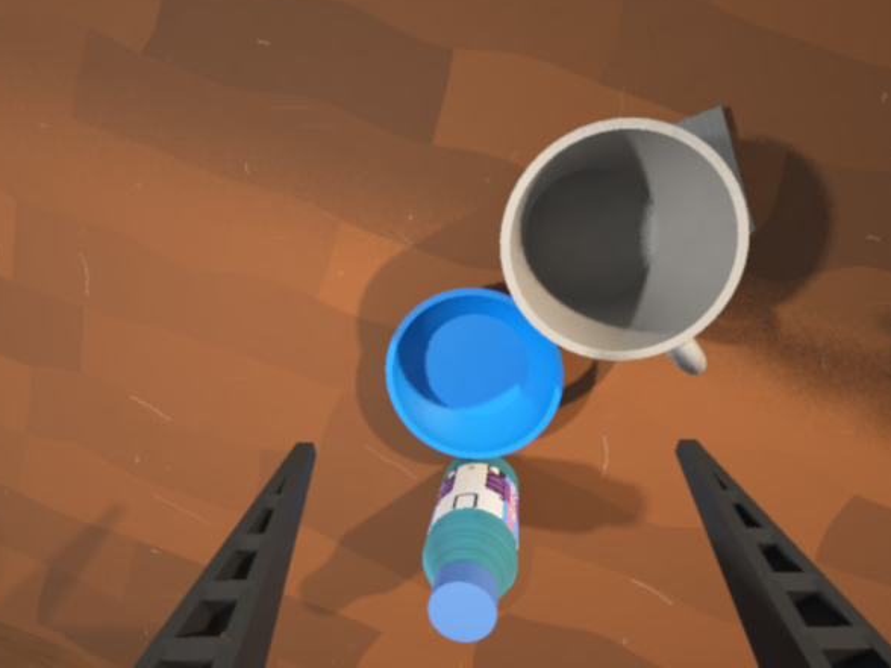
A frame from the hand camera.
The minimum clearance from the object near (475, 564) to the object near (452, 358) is 0.9 cm.
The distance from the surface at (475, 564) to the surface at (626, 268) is 17.0 cm.
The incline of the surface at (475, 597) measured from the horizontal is 1°.
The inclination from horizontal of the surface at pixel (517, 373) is 0°.
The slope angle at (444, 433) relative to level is 56°.
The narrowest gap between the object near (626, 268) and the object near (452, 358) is 0.7 cm.
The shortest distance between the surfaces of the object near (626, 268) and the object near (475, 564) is 9.9 cm.
